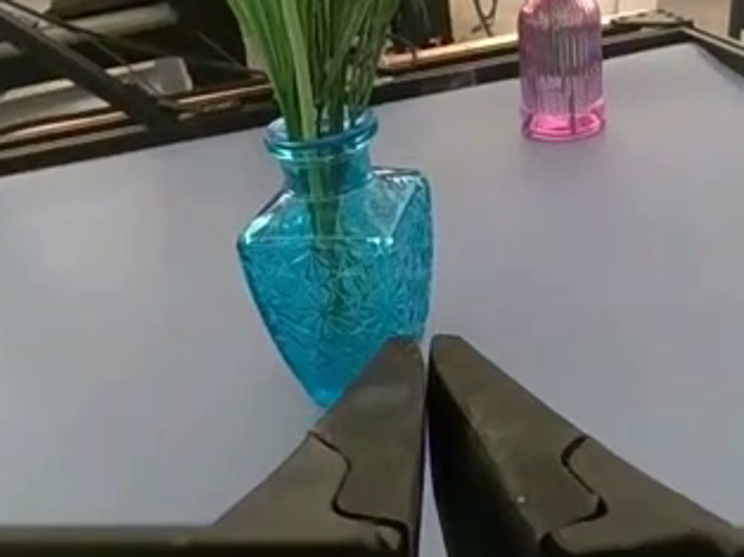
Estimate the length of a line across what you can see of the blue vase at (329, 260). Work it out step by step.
Actual size ≈ 7.9 cm
Opposite edges: (245, 270), (433, 249)
Apparent size = √((433 − 245)² + (270 − 249)²) = 189 px
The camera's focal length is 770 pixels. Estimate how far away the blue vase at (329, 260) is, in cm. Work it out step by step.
Depth = focal length × actual size ÷ apparent size = 770 × 7.9 ÷ 189 = 32.2 cm
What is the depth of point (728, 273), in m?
0.39
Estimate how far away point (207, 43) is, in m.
1.07
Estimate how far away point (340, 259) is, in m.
0.29
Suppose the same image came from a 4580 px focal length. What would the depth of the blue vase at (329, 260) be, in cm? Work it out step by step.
Depth = focal length × actual size ÷ apparent size = 4580 × 7.9 ÷ 189 = 191.4 cm
